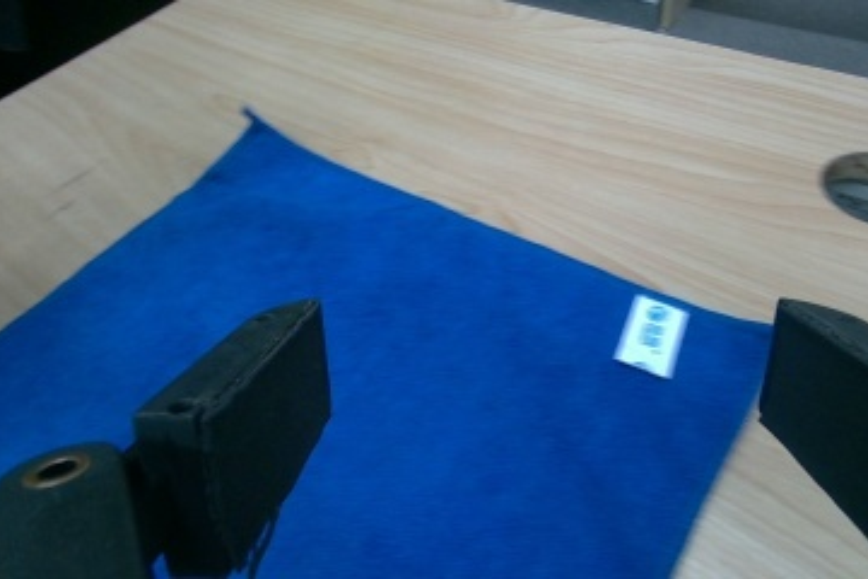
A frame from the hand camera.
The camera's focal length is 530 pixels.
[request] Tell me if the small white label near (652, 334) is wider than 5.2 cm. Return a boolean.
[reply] false
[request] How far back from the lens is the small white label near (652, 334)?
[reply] Maybe 21.0 cm.
